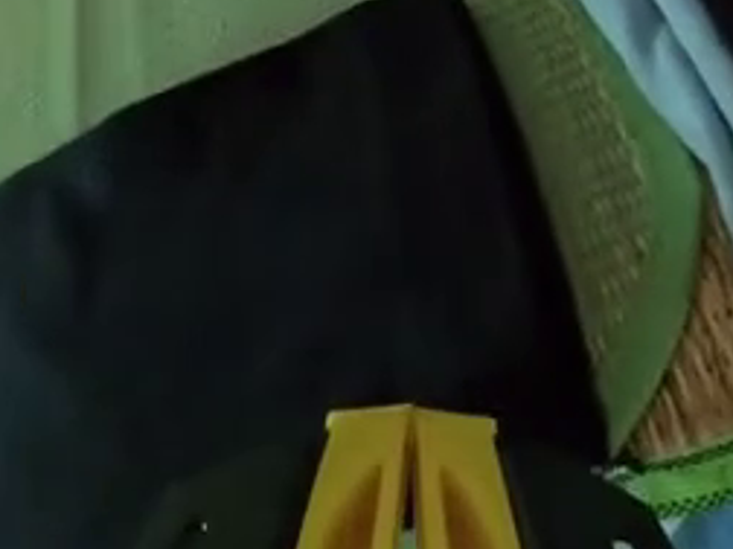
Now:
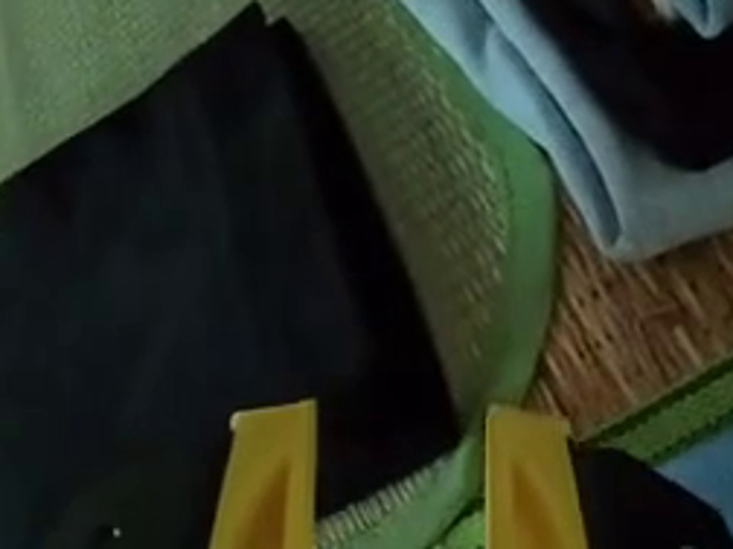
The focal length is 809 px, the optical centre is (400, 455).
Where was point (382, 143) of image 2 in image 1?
[532, 123]
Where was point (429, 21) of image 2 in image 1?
[595, 10]
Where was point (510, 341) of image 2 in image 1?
[642, 343]
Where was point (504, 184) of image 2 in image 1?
[652, 186]
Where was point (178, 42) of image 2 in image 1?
out of view
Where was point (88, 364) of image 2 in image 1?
[193, 290]
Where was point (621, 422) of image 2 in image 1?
out of view
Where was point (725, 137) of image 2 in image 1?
out of view
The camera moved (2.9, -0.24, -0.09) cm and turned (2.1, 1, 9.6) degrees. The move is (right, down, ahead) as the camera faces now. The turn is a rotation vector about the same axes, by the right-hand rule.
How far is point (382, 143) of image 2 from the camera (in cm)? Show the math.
In image 1: (532, 123)
Lens distortion: too large to triangulate
Depth by eye ≈ 27.7 cm
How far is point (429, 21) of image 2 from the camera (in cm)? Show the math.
In image 1: (595, 10)
Lens distortion: too large to triangulate
Depth by eye ≈ 27.2 cm
